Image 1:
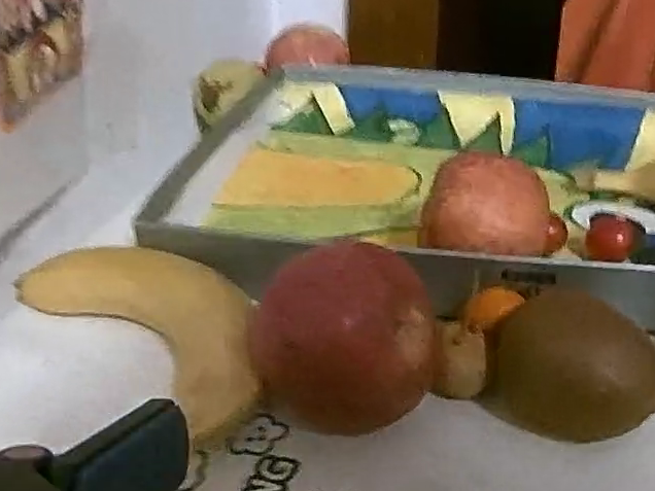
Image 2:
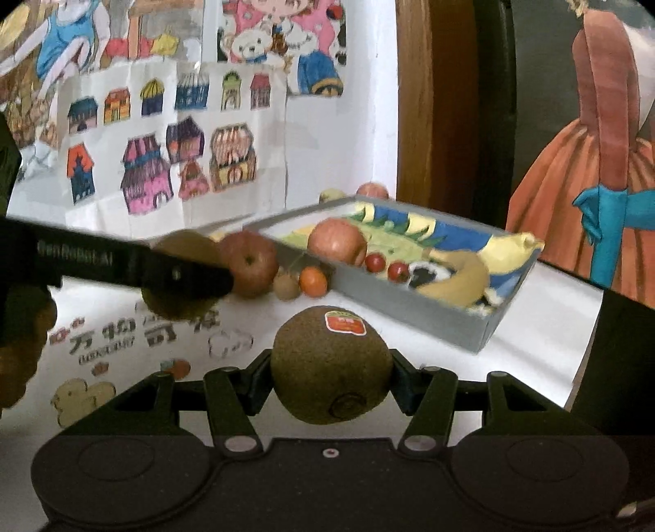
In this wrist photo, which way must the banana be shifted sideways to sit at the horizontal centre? left
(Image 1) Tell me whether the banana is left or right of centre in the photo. left
